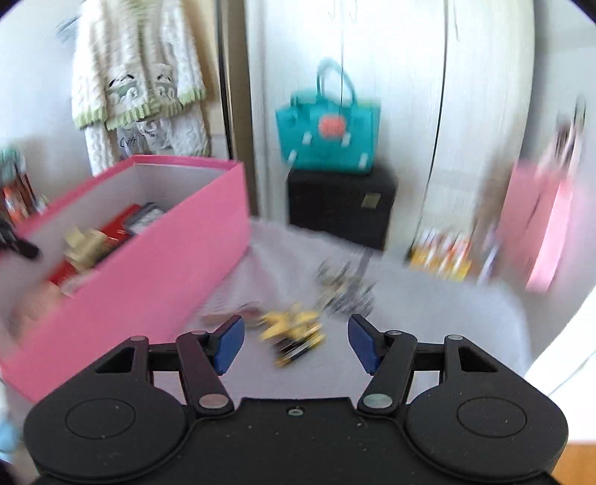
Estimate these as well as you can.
Find a pink box. Give the pixel, then the depth in inches.
149,269, 7.6 inches
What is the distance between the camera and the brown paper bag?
I don't see the brown paper bag anywhere in the frame.
Let me know the depth of the yellow-and-black toy.
roughly 9.1 inches
